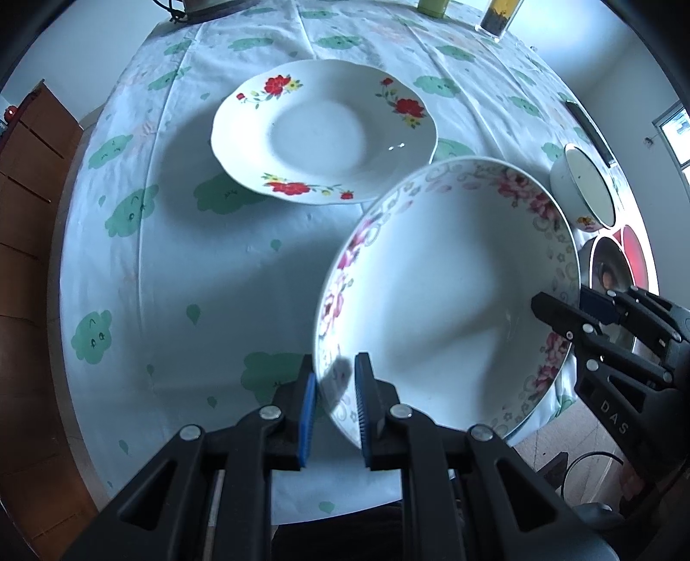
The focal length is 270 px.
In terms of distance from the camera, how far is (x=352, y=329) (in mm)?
125

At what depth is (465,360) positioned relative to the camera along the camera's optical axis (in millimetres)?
141

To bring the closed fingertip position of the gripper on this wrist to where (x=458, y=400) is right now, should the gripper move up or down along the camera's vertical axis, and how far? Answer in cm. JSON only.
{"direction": "down", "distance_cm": 2.9}

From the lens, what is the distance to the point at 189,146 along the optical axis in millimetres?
186

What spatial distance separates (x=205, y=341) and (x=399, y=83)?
0.881 feet

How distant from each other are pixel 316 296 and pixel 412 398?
3.48 inches

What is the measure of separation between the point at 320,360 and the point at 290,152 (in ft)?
0.55

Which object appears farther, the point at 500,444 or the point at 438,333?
the point at 438,333

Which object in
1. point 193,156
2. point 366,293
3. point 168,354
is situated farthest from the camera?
point 193,156

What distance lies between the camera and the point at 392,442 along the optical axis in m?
0.07

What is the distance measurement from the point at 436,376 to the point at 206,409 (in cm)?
15.4

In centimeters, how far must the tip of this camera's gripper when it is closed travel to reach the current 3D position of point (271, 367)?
5.7

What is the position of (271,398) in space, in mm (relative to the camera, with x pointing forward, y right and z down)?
(162, -44, 68)

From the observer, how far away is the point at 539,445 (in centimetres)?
82.4

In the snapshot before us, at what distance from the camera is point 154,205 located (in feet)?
0.58

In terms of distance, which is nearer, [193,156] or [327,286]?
[327,286]

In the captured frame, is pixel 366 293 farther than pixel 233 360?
No

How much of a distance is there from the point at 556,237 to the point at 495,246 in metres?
0.04

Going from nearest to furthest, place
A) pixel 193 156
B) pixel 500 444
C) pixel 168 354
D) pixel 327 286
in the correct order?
pixel 500 444
pixel 327 286
pixel 168 354
pixel 193 156

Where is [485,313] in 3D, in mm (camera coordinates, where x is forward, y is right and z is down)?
(141, 89, 11)

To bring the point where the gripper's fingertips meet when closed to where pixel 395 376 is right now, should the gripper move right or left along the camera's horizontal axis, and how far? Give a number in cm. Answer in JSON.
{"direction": "right", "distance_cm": 3.1}

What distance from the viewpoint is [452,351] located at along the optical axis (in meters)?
0.14

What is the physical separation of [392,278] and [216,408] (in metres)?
0.14

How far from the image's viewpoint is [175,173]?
0.18 m

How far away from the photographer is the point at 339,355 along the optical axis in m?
0.12

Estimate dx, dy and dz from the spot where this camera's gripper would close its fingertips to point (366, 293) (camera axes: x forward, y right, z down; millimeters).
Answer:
(-5, 14, -35)

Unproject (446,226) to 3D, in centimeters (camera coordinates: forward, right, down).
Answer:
(12.6, 5.7, -3.6)
